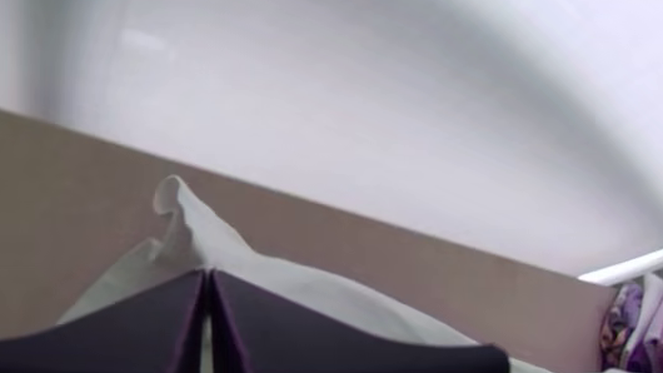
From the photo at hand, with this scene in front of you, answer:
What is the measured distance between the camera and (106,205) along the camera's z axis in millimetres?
224

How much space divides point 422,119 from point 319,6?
0.144 meters

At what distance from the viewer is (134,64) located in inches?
10.99

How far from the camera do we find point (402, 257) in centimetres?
34.4

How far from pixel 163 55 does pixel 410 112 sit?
197 millimetres

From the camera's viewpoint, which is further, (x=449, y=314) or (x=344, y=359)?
(x=449, y=314)

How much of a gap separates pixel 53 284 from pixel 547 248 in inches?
23.85

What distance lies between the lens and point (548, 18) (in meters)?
0.248

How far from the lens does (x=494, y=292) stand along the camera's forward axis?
1.333 feet

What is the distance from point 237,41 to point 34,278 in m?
0.195

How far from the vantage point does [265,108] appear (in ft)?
1.107

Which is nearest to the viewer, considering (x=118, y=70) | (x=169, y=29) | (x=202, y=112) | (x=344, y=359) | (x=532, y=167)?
(x=344, y=359)

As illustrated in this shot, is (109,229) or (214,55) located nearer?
(109,229)

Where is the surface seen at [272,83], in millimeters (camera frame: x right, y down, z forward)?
(-42, -76, 310)

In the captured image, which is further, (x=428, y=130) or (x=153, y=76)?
(x=428, y=130)

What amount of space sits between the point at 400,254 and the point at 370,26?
0.579 ft

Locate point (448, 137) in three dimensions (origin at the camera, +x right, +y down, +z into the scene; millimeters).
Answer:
(107, -42, 378)

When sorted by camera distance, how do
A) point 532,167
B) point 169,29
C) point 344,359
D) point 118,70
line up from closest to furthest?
1. point 344,359
2. point 169,29
3. point 118,70
4. point 532,167

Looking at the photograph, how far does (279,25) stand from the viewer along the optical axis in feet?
0.852

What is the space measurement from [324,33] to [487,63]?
0.122 metres

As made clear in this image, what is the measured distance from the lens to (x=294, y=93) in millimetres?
323

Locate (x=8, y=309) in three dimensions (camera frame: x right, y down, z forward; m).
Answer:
(-0.163, 0.069, 0.172)

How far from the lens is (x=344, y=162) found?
409 mm
